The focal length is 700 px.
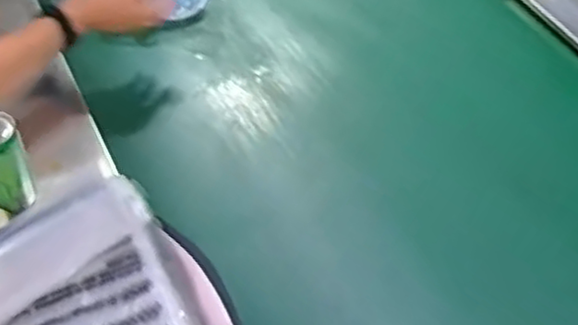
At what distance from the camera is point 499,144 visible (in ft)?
3.613

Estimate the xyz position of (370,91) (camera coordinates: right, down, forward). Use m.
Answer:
(0.128, -0.112, 1.122)

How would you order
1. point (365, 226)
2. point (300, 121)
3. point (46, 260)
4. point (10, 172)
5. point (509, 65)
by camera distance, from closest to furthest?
point (46, 260)
point (10, 172)
point (365, 226)
point (300, 121)
point (509, 65)

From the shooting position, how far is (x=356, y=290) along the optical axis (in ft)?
2.899

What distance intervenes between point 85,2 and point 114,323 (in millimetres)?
478

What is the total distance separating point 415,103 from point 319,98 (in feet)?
0.499

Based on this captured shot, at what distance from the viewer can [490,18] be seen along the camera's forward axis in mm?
1192

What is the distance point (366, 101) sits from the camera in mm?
1115

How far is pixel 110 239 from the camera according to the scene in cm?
73.0

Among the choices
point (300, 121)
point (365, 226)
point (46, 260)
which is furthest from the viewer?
point (300, 121)

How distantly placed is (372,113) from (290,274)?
1.067 ft

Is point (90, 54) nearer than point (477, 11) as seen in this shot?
Yes

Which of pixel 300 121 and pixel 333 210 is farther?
pixel 300 121

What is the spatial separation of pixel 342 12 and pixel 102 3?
409mm

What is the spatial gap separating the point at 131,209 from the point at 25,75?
0.335 meters

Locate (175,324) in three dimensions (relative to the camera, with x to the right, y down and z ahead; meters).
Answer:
(-0.119, 0.170, 0.729)

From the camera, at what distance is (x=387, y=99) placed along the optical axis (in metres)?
1.115

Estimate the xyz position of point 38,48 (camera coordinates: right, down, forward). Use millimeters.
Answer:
(-342, -156, 918)

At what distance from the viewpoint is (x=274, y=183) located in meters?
0.951

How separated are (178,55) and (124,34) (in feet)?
0.308

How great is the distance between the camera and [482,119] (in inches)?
43.46

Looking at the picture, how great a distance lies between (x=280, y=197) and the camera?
37.00 inches
